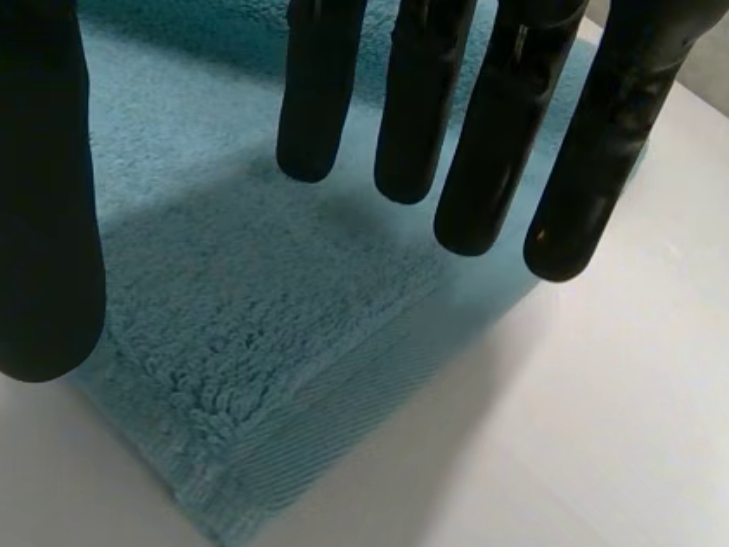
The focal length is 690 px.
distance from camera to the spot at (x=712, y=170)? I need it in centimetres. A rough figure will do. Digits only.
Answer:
49
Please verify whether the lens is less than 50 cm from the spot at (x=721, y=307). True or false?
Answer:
True.
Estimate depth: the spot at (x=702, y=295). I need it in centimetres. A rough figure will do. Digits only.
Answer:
37
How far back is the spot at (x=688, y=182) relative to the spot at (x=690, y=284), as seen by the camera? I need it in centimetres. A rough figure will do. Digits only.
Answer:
9
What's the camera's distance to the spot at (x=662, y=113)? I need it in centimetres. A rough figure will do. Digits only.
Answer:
53
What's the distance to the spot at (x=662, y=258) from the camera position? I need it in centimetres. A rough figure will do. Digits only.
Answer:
38
